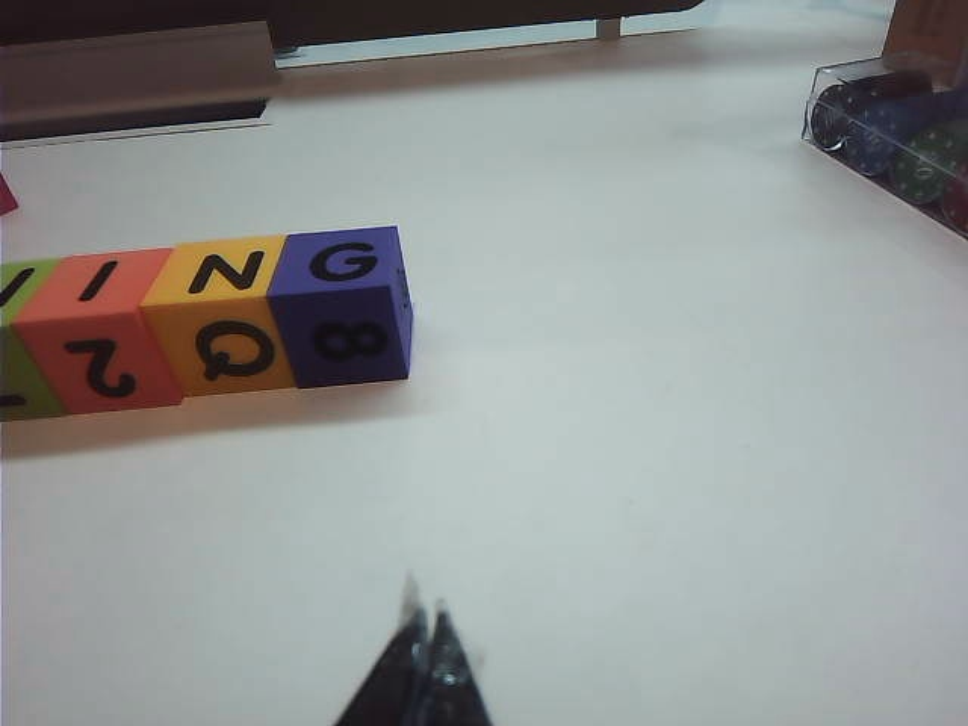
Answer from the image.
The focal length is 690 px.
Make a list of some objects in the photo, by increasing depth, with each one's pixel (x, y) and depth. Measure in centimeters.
1. orange letter cube: [207, 307]; 29.3 cm
2. purple letter cube: [339, 301]; 29.6 cm
3. clear plastic box: [894, 121]; 42.5 cm

